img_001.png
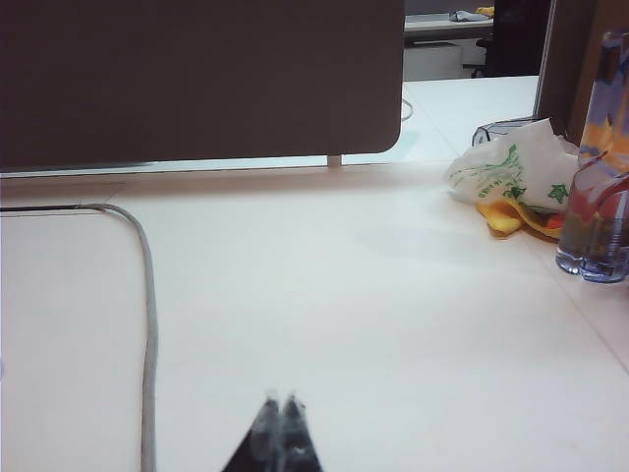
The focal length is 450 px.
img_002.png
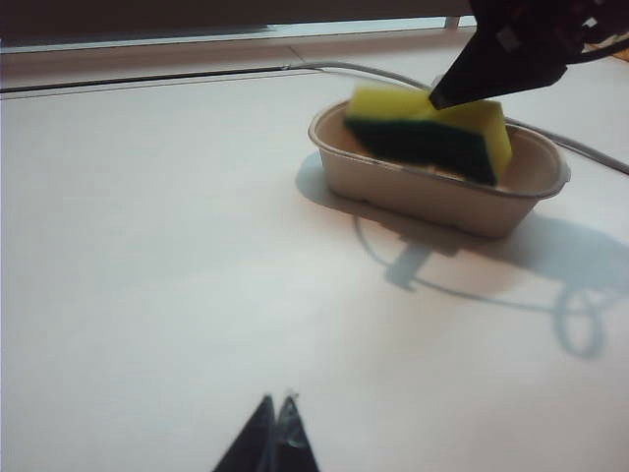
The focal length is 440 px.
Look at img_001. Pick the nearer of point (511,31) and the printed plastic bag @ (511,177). the printed plastic bag @ (511,177)
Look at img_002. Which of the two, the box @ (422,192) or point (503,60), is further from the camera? the box @ (422,192)
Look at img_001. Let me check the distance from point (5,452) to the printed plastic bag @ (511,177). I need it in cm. 50.6 cm
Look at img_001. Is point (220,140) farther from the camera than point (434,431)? yes
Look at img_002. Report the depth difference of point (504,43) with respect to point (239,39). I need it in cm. -43.1 cm
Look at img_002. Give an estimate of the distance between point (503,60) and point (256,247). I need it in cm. 19.0 cm
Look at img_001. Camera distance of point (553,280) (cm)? 40.4 cm
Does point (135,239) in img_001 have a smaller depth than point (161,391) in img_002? no
